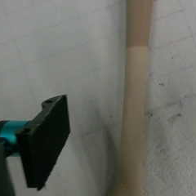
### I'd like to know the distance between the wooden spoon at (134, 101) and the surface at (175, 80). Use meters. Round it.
0.03 m

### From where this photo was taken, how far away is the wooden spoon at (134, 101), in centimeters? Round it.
12 cm

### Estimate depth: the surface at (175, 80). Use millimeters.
117 mm

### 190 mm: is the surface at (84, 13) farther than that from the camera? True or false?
false

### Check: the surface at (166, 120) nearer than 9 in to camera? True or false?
true

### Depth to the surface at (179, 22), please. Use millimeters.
117 mm

